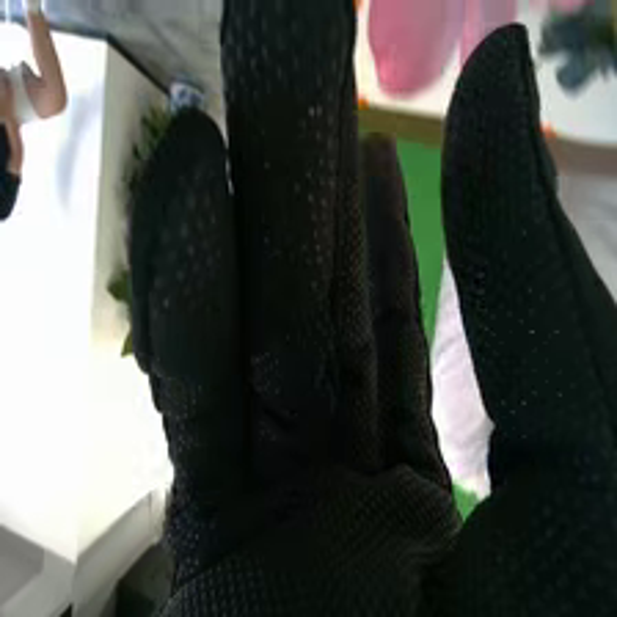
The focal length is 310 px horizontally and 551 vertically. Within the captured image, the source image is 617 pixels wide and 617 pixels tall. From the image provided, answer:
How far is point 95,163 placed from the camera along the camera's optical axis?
2.149 metres

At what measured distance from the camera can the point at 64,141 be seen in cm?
215.9

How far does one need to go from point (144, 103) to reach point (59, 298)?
105.0 centimetres

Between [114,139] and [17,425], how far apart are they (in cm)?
130.6

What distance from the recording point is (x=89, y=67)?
2145 millimetres

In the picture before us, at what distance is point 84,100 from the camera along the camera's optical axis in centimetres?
215.1

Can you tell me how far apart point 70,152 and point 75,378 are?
2.913 feet

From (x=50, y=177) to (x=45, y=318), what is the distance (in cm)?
55.5

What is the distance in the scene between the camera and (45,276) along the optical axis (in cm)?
215.5

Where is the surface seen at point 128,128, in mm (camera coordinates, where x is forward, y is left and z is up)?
(2378, 1409, 774)

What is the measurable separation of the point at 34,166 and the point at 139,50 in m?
0.851

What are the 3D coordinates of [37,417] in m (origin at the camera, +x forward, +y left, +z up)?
(2.140, 1.900, -0.431)

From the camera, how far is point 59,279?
2.151 m

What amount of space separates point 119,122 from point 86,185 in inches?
14.52

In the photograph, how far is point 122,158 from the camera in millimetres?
2341

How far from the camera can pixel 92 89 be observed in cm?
214.7

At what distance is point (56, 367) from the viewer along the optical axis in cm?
213.9

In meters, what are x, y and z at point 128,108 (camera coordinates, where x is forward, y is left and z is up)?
(2.373, 1.407, 0.856)
